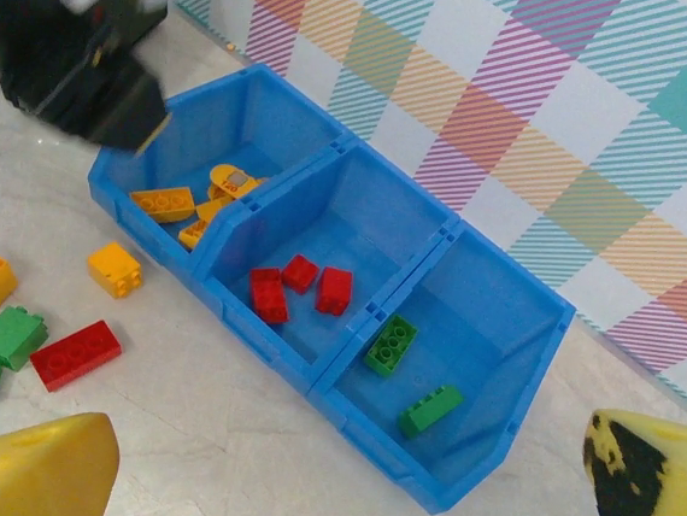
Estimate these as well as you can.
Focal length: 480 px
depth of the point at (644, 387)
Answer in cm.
Approx. 61.1 cm.
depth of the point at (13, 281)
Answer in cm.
Approx. 43.2 cm.
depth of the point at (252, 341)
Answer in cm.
Approx. 45.1 cm.
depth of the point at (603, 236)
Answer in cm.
Approx. 59.6 cm.
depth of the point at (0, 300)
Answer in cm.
Approx. 42.4 cm.
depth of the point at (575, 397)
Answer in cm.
Approx. 56.8 cm.
